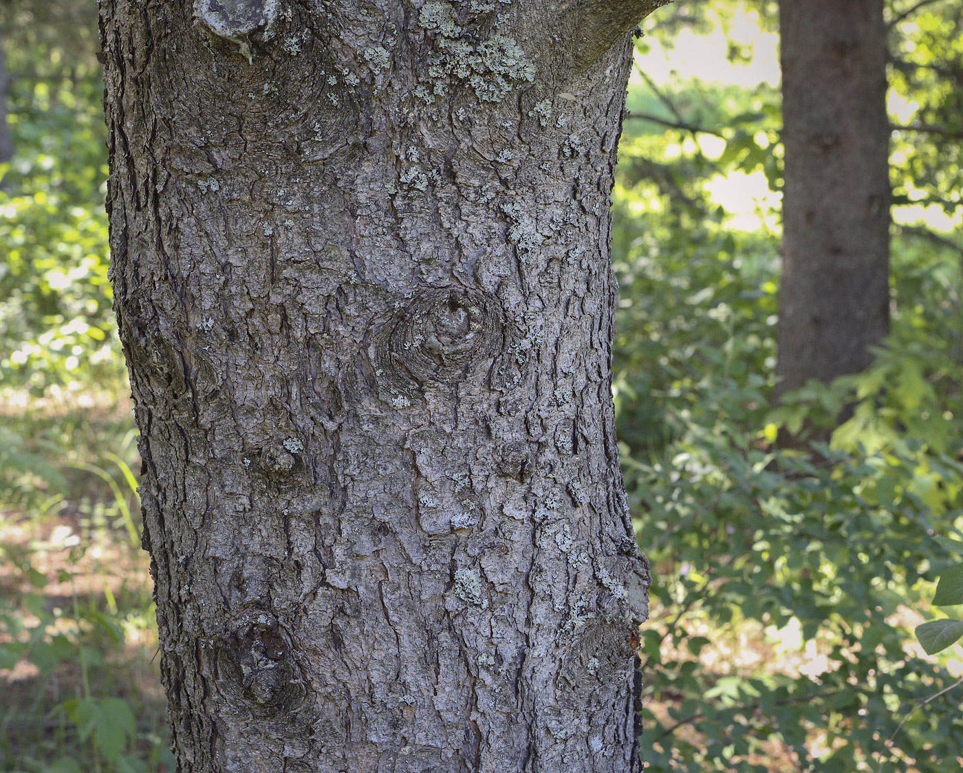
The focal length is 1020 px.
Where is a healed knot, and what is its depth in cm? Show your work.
Position in the image: (440, 337)
Edges: (377, 363), (501, 311)
Size in the image = sqrt((501 - 377)**2 + (363 - 311)**2) = 134 px
Real size ~ 11.2 cm
Depth = focal length * real size / size in the image = 1020 * 11.2 / 134 = 85.3 cm
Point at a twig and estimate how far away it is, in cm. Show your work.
Position in the image: (674, 124)
Edges: (629, 113), (724, 137)
Size in the image = sqrt((724 - 629)**2 + (137 - 113)**2) = 98 px
Real size ~ 14.3 cm
Depth = focal length * real size / size in the image = 1020 * 14.3 / 98 = 148.8 cm
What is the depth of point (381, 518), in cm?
87.0
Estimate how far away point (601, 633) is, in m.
0.926
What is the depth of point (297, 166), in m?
0.840
